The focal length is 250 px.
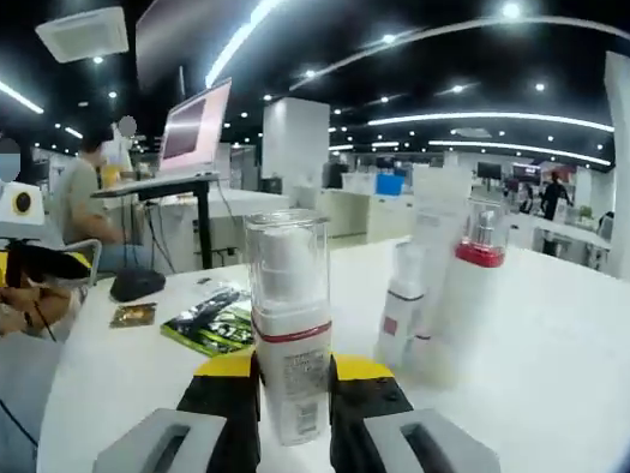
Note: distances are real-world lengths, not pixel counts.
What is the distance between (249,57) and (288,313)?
401.8 centimetres

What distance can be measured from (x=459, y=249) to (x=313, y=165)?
4844 millimetres

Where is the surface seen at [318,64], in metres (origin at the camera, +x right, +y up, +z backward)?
(0.109, 2.634, -3.244)

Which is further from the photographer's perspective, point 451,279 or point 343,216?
point 343,216

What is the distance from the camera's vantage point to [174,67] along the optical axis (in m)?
2.625

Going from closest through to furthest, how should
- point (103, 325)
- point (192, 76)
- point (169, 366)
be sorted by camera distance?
point (169, 366) < point (103, 325) < point (192, 76)

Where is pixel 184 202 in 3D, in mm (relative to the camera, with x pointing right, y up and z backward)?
(-913, 247, -1607)

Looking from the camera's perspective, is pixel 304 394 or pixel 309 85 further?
pixel 309 85

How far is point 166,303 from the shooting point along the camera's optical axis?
12.28 inches

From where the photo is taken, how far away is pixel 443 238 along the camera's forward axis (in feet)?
0.617

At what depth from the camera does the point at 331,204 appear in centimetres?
354.2

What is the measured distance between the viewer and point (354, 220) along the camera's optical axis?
369.2cm

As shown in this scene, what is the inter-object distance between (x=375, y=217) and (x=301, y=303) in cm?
299.5

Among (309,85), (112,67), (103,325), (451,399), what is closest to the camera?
(451,399)

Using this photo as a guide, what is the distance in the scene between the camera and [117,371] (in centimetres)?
16.3

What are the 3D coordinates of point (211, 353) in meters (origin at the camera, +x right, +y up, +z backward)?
(-0.102, -0.118, -0.220)

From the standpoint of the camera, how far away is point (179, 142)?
620 mm

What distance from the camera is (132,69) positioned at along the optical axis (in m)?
2.225

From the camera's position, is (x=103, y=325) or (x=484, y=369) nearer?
(x=484, y=369)

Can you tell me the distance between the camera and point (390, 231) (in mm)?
2787

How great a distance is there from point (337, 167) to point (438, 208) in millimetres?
3698

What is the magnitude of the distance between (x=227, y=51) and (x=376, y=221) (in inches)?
111.33

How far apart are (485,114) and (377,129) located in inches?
97.12
